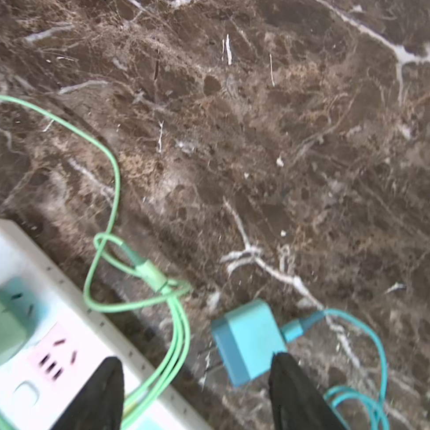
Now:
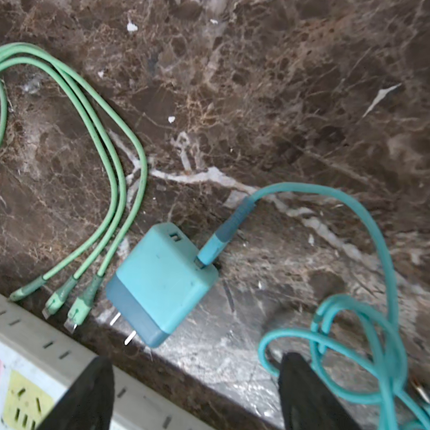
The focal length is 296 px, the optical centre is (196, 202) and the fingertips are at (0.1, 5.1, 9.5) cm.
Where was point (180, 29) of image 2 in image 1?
[309, 185]
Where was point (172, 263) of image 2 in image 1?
[272, 333]
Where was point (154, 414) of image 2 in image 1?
out of view
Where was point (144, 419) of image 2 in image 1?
out of view
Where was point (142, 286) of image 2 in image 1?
[247, 342]
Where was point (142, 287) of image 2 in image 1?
[246, 343]
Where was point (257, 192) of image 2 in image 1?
[325, 309]
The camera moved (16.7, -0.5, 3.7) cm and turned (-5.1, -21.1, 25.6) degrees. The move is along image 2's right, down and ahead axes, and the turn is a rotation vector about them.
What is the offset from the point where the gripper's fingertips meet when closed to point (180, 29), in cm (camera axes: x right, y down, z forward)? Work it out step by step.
In image 1: (309, 185)
Lens distortion: small
With the camera's turn undone = (309, 185) rotated by (5.1, 21.1, -25.6) degrees = (429, 63)
Shift in x = 429 - 180 = 249 px
Pixels from centre = 429 - 196 = 233 px
Depth = (focal length · move right - pixels from centre · move ahead) / shift = (296 · 16.7 - 233 · 3.7) / 249 = (4943.2 - 862.1) / 249 = 4081.1 / 249 = 16.4 cm
Right of the camera ≈ -0.9 cm
Down from the camera ≈ -9.0 cm
From the fingertips = (right, down, depth) - fingertips = (-0.9, -9.0, 16.4) - (0.1, 5.1, 9.5) = (-1.0, -14.1, 6.9) cm
If I closed now, would that point be between the fingertips? no
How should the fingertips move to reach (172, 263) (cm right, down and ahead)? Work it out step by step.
In image 1: (272, 333)
Lens distortion: small
With the camera's turn undone = (272, 333) rotated by (5.1, 21.1, -25.6) degrees = (456, 248)
Shift in x = 456 - 172 = 284 px
Pixels from centre = 456 - 196 = 260 px
Depth = (focal length · move right - pixels from centre · move ahead) / shift = (296 · 16.7 - 260 · 3.7) / 284 = (4943.2 - 962) / 284 = 3981.2 / 284 = 14.0 cm
Right of the camera ≈ -1.1 cm
Down from the camera ≈ 2.7 cm
From the fingertips = (right, down, depth) - fingertips = (-1.1, 2.7, 14.0) - (0.1, 5.1, 9.5) = (-1.2, -2.4, 4.5) cm
If I closed now, would that point be between the fingertips? no
